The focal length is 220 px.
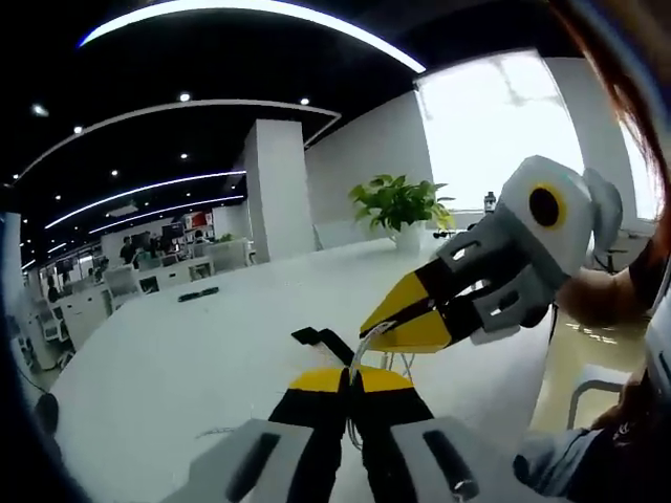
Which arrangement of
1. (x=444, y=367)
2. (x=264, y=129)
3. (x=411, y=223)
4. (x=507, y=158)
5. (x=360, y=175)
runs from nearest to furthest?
(x=444, y=367), (x=411, y=223), (x=507, y=158), (x=264, y=129), (x=360, y=175)

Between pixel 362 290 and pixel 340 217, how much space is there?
3.185m

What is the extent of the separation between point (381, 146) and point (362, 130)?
47.3 centimetres

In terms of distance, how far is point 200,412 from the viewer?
0.492 feet

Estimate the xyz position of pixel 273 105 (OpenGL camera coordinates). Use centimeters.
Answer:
(-93.2, 205.4, -219.8)

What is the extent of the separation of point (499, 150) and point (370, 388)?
242.1 cm

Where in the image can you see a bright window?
(492,135)

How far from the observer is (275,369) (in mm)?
235

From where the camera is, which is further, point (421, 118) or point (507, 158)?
point (421, 118)

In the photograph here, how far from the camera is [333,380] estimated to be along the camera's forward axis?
92 mm

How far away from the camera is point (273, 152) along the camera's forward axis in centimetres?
257.1

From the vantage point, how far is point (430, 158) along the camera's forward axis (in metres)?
2.173

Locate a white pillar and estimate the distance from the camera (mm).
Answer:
(280, 190), 2706 mm

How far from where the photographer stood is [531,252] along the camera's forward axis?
0.108 meters

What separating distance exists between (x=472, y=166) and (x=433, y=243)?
59.18 inches

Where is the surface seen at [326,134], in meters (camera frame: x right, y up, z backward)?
(-0.328, 2.282, -3.404)

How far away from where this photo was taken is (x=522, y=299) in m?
0.109

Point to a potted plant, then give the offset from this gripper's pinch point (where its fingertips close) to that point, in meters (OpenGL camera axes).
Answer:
(402, 206), offset (0.230, 0.279, -0.720)

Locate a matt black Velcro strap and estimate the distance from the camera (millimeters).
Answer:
[323,342], 262 millimeters

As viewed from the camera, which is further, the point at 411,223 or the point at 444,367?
the point at 411,223

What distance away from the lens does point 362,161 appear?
2954mm
